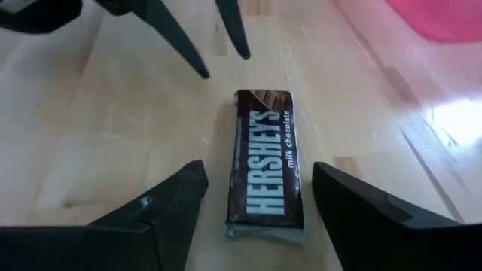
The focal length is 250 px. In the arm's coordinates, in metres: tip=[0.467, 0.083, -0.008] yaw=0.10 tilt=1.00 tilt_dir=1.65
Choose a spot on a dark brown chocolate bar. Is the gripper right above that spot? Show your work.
Dark brown chocolate bar: at (265, 209)
Going straight down, the gripper lands at: (263, 175)
Offset right in the picture ≈ -0.002 m
Offset up in the picture ≈ -0.020 m
Picture right, in the arm's axes = (cos(yaw), sin(yaw)) = (cos(0.10), sin(0.10)) = (0.995, 0.100)
Picture up, in the arm's axes = (-sin(yaw), cos(yaw)) = (-0.100, 0.995)
Move = offset right × picture right + offset up × picture up = -0.002 × (0.995, 0.100) + (-0.020) × (-0.100, 0.995) = (0.000, -0.020) m
Goal = tip + move = (0.467, 0.083) + (0.000, -0.020) = (0.467, 0.063) m
Distance to move = √(0.000² + (-0.020)²) = 0.02000 m
Lined up (within 0.02 m)? 0.02000 ≥ 0.02, so no
